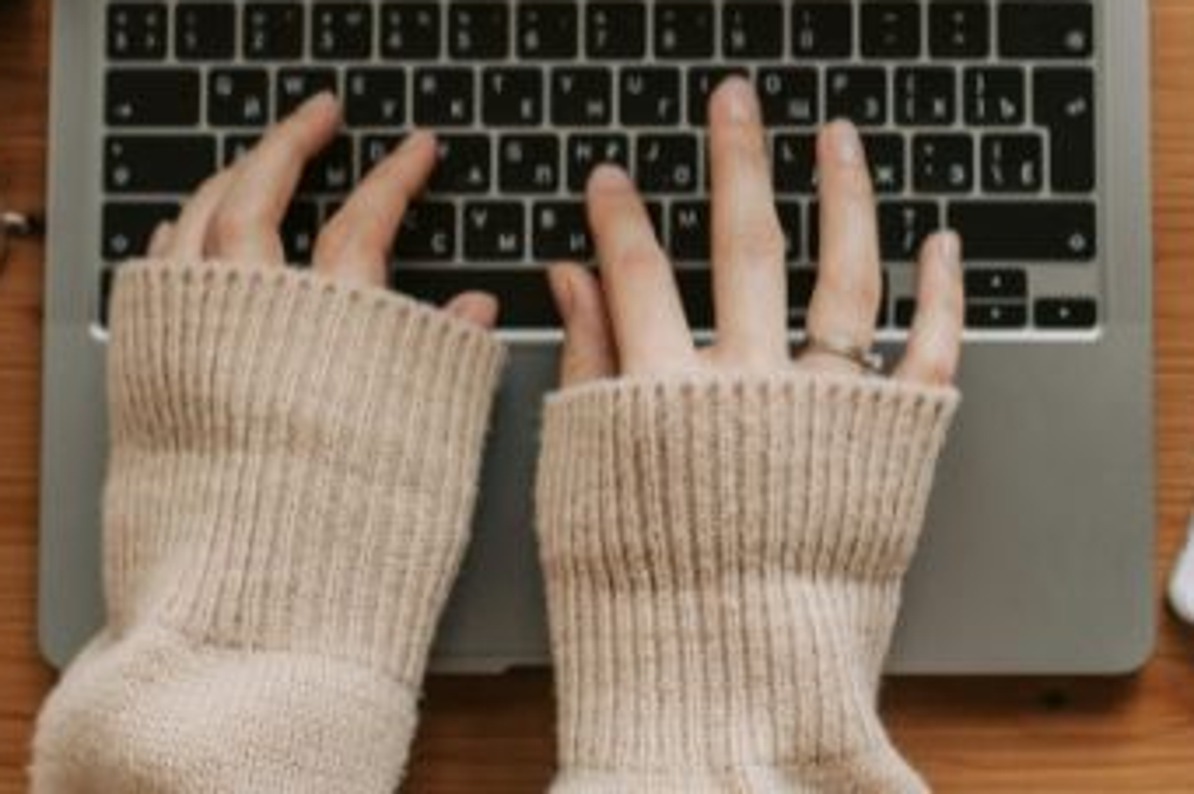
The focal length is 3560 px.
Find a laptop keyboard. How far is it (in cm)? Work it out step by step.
Position in the image: (632, 99)
Endpoints: (106, 78), (1094, 127)
Apparent size = √((1094 − 106)² + (127 − 78)²) = 989 px
Actual size ≈ 27.1 cm
Distance = focal length × actual size / apparent size = 3560 × 27.1 / 989 = 97.5 cm
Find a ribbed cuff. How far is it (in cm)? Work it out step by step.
Position in the image: (288, 459)
Endpoints: (169, 264), (418, 680)
Apparent size = √((418 − 169)² + (680 − 264)²) = 485 px
Actual size ≈ 12.9 cm
Distance = focal length × actual size / apparent size = 3560 × 12.9 / 485 = 94.7 cm
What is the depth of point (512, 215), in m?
0.973
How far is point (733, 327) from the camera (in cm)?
95.1
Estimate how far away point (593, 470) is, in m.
0.934
